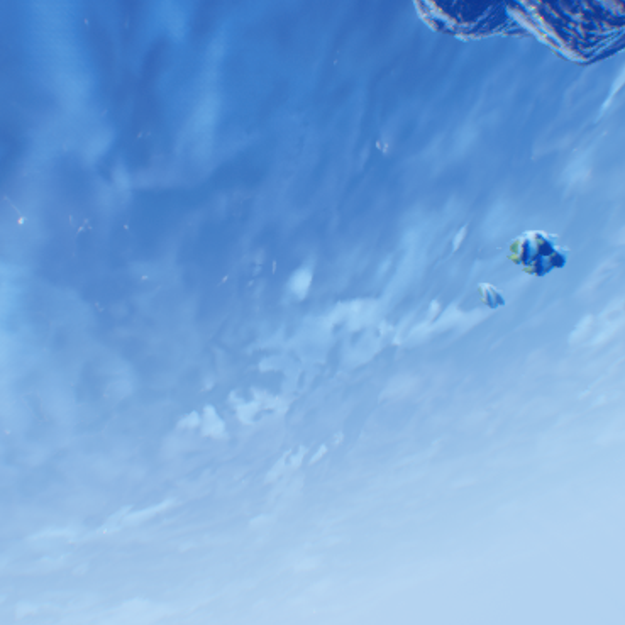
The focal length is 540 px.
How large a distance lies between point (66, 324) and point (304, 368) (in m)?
8.24

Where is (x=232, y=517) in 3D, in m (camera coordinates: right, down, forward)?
(-4.01, 9.74, 28.39)

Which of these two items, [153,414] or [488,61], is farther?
[153,414]

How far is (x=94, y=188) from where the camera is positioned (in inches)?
400

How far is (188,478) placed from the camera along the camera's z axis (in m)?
22.9

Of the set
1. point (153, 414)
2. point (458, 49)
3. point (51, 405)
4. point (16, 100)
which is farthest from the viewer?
point (153, 414)

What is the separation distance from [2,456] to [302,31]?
15.3 metres

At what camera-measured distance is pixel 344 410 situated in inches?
896

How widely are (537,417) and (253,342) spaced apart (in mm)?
21757

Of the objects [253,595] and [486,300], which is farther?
[253,595]

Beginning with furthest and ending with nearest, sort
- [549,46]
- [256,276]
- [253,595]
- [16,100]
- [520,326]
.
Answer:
[253,595] → [520,326] → [256,276] → [16,100] → [549,46]

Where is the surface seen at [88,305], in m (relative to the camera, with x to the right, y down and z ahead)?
(-5.37, -0.21, 12.80)

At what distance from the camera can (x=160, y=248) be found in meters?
12.1

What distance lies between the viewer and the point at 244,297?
47.9 feet

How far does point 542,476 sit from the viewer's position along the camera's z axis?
44.9 metres

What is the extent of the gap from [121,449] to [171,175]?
11.8 metres

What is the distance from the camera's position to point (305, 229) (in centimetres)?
1325

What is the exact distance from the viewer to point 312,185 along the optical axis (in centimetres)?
1211

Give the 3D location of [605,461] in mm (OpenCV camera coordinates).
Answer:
(23555, 11513, 48322)

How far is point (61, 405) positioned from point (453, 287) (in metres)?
12.4

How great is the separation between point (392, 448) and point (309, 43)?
22400 millimetres

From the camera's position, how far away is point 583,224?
17547mm

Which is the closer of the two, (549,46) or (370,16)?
(549,46)
